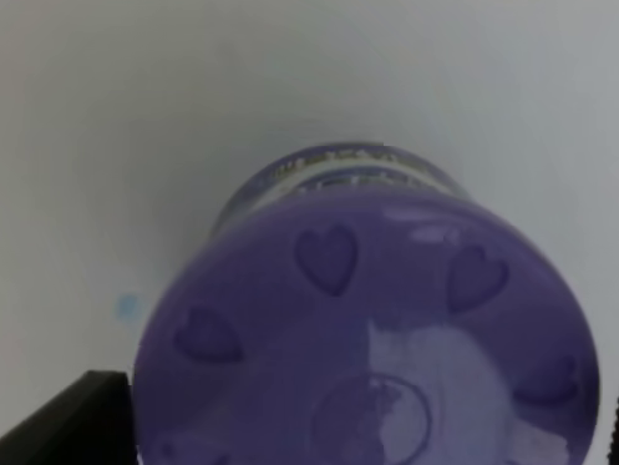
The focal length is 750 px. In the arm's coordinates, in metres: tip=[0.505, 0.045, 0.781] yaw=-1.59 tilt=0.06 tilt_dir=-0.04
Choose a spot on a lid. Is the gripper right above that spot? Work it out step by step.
Lid: pixel (368, 444)
Going straight down, the gripper lands at: (370, 394)
Gap right in the image ≈ -0.001 m
Gap up in the image ≈ -0.001 m
Image right, in the arm's axes = (cos(yaw), sin(yaw)) = (cos(-1.59), sin(-1.59)) = (-0.019, -1.000)
Image up, in the arm's axes = (-sin(yaw), cos(yaw)) = (1.000, -0.019)
Move = gap right · image right + gap up · image up = -0.001 · (-0.019, -1.000) + (-0.001) · (1.000, -0.019) = (-0.001, 0.001) m
Target = tip + move = (0.505, 0.045) + (-0.001, 0.001) = (0.504, 0.046) m
Length of the move = √((-0.001)² + 0.001²) = 0.001 m
Lined up (within 0.02 m)? 0.001 < 0.02, so yes
